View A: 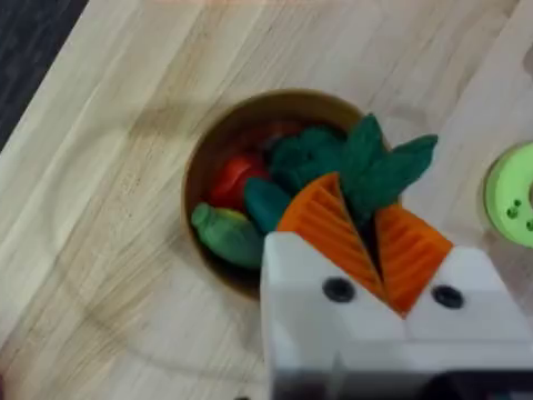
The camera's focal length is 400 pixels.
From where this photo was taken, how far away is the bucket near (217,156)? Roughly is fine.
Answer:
12 in, roughly.
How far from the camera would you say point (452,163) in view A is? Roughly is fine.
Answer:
15 in, roughly.
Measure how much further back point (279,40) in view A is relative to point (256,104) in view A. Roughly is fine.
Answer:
Just about 4 in.
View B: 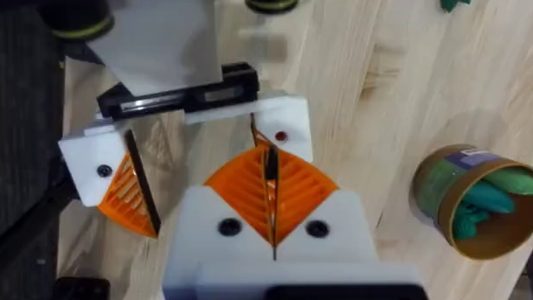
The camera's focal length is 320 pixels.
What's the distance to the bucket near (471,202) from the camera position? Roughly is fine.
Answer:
The camera is 17 in from the bucket near (471,202).
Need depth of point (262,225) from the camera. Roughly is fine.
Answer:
Roughly 6 in.
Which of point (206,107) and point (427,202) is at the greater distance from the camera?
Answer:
Farther: point (427,202)
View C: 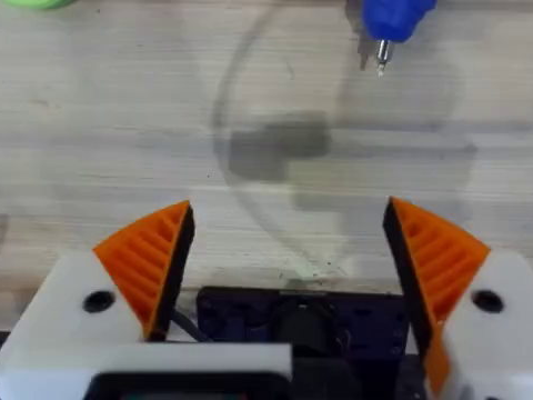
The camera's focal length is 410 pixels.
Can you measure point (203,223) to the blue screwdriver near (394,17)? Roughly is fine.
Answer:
The distance is about 9 in.
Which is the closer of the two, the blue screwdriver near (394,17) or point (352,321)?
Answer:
Going with the blue screwdriver near (394,17).
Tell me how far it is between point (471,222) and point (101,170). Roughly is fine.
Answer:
Around 13 in.
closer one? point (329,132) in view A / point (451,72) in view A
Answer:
The nearer one is point (329,132) in view A.
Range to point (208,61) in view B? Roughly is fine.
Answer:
About 7 in.
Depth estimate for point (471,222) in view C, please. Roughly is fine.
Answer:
Approximately 13 in.
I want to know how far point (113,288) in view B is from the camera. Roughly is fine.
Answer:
That's 18 in.
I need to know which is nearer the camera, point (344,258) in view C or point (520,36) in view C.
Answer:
Point (520,36) in view C, I think.
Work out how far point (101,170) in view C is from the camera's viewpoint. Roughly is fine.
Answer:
Roughly 14 in from the viewpoint.
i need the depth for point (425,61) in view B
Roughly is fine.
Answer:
About 17 in from the camera.
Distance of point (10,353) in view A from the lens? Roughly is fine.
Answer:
Maybe 13 in.
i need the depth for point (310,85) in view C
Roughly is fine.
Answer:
About 12 in from the camera.
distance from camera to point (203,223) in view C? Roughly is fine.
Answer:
It's 14 in away.
